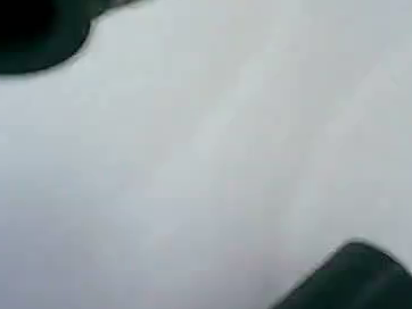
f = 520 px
<question>Does the gap between the lens and point (135, 21) exceed 0.5m? Write 1 for yes and 0 for no.</question>
<answer>0</answer>
<question>How far does the camera sit from point (92, 78) in meters?</question>
<answer>0.191m.</answer>
<question>Work out how far point (350, 186) is from the camera's viewpoint. (in meters)</question>
<answer>0.191m.</answer>
<question>Let me know the depth of point (336, 215). (in meters)</question>
<answer>0.195m.</answer>
<question>What is the depth value of point (336, 227) in meters?</question>
<answer>0.196m.</answer>
<question>Let me know the depth of point (378, 223). (in meters)</question>
<answer>0.194m.</answer>
<question>Now find how far point (135, 21) is from point (336, 215). (in meters)</question>
<answer>0.103m.</answer>
